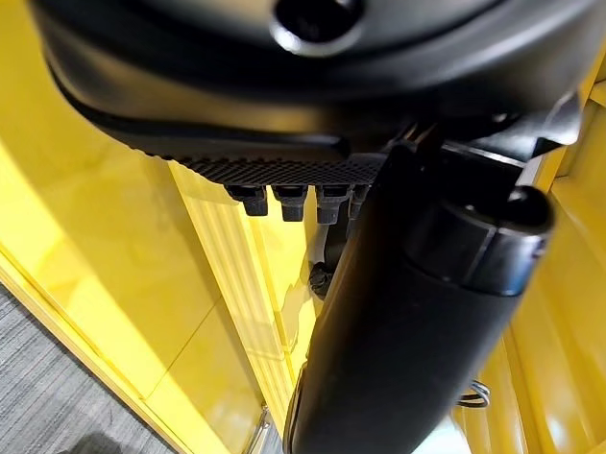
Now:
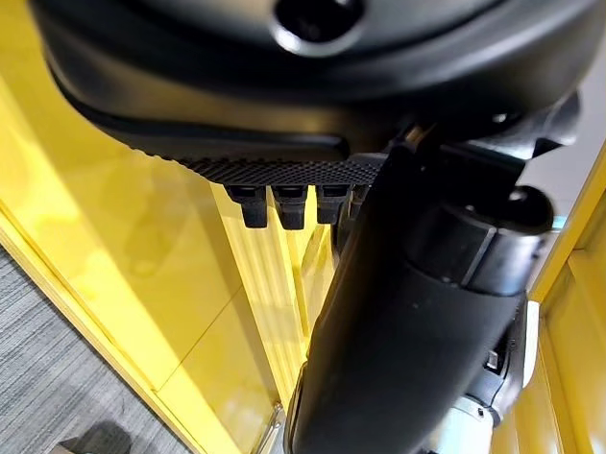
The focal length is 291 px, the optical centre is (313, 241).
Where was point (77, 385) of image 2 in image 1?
[64, 399]
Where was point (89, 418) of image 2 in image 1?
[78, 430]
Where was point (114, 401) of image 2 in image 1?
[102, 413]
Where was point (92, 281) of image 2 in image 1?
[75, 296]
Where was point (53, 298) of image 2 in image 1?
[37, 313]
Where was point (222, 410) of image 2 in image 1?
[211, 414]
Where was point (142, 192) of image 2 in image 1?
[121, 205]
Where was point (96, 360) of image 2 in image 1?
[82, 373]
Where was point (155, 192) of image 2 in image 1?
[134, 204]
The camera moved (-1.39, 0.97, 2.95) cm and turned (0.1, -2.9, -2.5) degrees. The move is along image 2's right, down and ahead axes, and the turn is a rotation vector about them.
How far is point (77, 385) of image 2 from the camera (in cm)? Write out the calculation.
In image 1: (64, 399)
Lens distortion: small
With the camera's turn undone = (64, 399) rotated by (-0.1, 2.9, 2.5) degrees = (82, 383)
Shift in x = 82 − 77 = 5 px, too small to triangulate
Estimated depth ≈ 68.2 cm
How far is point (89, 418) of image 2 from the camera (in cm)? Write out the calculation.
In image 1: (78, 430)
Lens distortion: small
With the camera's turn undone = (78, 430) rotated by (-0.1, 2.9, 2.5) degrees = (94, 414)
Shift in x = 94 − 89 = 5 px, too small to triangulate
Estimated depth ≈ 71.4 cm
